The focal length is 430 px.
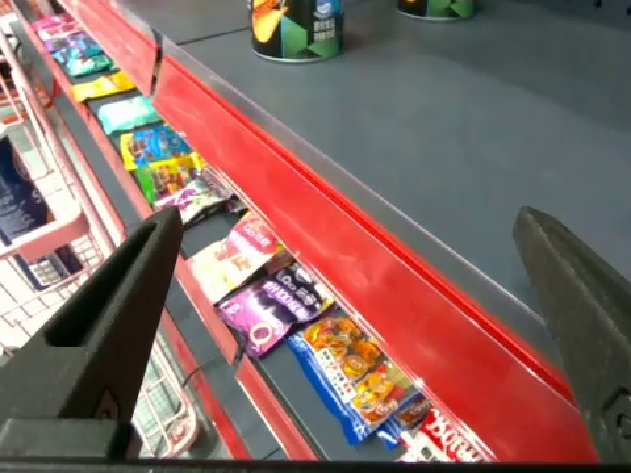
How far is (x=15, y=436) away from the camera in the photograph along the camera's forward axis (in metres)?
0.06

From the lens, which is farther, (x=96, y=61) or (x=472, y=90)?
(x=96, y=61)

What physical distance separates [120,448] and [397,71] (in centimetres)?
25.9

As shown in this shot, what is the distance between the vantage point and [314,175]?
204mm

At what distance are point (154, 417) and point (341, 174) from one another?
1.04 metres

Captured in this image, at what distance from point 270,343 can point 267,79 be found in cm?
41.1

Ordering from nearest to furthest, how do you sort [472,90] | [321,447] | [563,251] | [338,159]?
1. [563,251]
2. [338,159]
3. [472,90]
4. [321,447]

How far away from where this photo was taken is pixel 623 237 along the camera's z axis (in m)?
0.16

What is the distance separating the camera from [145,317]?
0.329ft

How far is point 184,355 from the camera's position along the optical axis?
106.3cm

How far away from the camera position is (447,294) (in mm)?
153

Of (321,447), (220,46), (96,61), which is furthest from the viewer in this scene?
(96,61)

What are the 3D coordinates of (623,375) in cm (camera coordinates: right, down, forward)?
(5.7, 2.6, 8.0)

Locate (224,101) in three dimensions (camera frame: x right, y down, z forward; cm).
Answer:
(-5.4, -8.0, 25.7)

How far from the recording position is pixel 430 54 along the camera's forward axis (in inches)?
11.43

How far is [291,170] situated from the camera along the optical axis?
21.2cm

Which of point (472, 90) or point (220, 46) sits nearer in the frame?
point (472, 90)

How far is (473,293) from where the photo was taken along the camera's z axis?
150 mm

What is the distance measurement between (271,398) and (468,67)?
0.45 m

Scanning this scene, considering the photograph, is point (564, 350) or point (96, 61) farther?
point (96, 61)

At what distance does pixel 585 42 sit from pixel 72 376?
1.202ft

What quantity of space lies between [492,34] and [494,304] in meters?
0.25

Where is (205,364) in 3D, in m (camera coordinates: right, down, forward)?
(-0.258, 0.303, 1.015)
